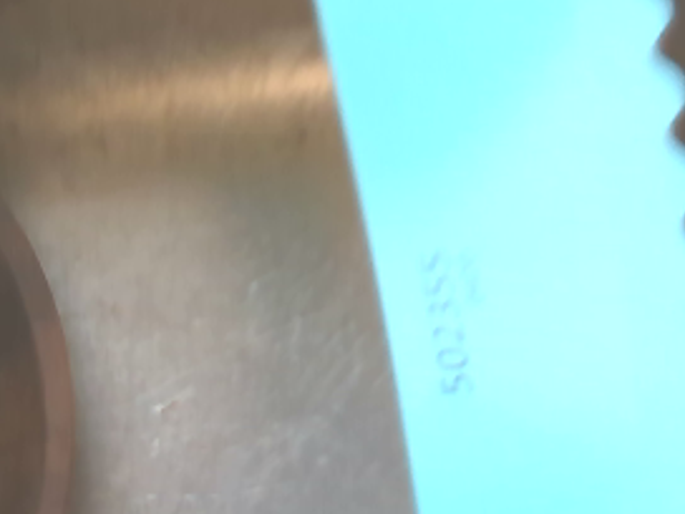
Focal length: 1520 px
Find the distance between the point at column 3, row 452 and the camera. 32.8 cm
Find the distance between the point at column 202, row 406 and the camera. 36.0 cm
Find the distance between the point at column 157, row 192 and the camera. 36.7 cm
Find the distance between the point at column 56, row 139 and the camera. 36.7 cm
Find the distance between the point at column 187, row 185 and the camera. 36.8 cm
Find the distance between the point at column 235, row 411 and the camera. 36.1 cm
